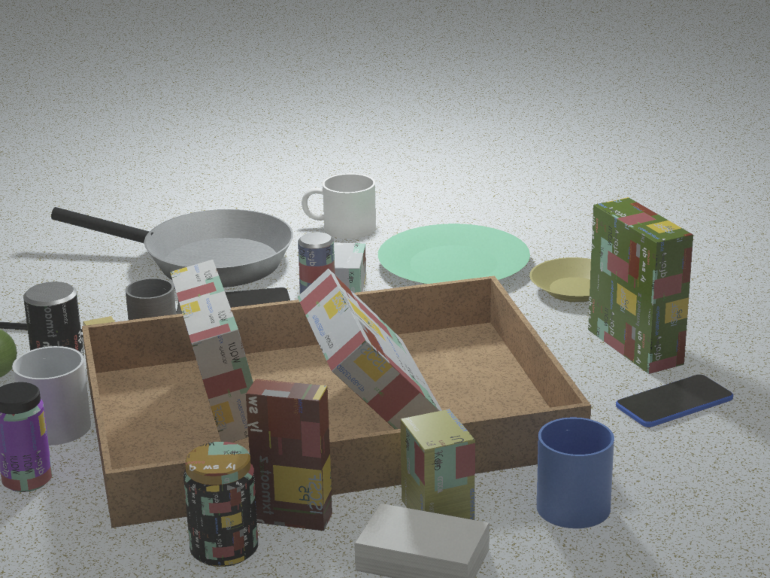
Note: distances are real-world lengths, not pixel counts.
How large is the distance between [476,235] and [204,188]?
54.9cm

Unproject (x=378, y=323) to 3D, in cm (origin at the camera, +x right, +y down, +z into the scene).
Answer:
(-0.9, 4.7, 212.8)

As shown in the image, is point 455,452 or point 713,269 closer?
point 455,452

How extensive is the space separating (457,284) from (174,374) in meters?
0.430

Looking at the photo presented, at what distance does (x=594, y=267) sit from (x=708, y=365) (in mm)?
213

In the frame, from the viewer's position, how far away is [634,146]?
300.4 centimetres

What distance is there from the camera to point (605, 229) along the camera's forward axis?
2203 millimetres

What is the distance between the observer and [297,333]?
2256 mm

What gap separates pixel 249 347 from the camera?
224.7 centimetres

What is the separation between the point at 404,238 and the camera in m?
2.582

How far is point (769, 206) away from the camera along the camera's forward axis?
2.721 meters

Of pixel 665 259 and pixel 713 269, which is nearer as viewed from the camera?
pixel 665 259

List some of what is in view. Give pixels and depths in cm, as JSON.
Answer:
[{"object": "jar", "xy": [23, 438], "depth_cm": 189.6}, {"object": "mug", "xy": [58, 390], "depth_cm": 200.4}]

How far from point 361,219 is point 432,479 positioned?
88.1cm

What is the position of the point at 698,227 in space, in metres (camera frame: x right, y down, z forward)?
(0.529, -0.103, 2.642)

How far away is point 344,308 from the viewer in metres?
2.024

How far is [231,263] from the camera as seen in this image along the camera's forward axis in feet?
8.310

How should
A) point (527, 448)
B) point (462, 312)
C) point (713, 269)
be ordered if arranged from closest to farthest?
point (527, 448)
point (462, 312)
point (713, 269)
